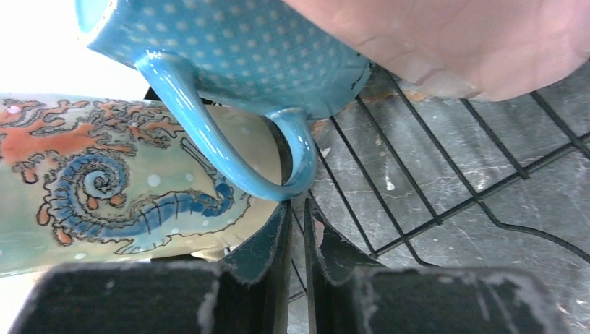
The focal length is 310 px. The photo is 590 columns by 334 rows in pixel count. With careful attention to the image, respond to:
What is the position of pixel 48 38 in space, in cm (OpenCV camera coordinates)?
(-22.3, -11.6, 28.4)

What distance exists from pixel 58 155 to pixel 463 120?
0.550 ft

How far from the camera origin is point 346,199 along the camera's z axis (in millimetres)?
187

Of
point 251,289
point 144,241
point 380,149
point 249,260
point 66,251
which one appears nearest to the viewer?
point 251,289

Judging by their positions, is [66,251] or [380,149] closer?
[66,251]

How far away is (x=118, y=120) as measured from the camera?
0.438 feet

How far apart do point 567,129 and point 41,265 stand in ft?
0.675

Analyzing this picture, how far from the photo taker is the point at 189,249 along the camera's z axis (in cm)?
16.5

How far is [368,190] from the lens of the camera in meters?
0.177

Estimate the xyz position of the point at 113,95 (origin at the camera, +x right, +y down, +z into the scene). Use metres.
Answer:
(-0.190, -0.075, 0.329)

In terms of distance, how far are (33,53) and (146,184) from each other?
9.92 inches

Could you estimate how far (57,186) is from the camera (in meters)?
0.112

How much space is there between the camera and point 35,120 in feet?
0.370

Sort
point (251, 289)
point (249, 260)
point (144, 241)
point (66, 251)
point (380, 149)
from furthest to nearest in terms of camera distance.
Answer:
point (380, 149) → point (144, 241) → point (66, 251) → point (249, 260) → point (251, 289)

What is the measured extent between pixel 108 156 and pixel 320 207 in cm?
12.2

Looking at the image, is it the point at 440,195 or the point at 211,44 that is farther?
the point at 440,195

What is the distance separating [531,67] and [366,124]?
0.088 metres

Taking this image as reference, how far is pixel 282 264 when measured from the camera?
0.081 m

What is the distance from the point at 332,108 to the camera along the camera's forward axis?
14.6cm

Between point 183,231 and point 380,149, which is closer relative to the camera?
point 183,231

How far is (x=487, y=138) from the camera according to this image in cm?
13.7

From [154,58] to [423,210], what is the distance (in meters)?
0.135

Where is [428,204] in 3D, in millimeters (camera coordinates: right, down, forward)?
(67, 19, 155)
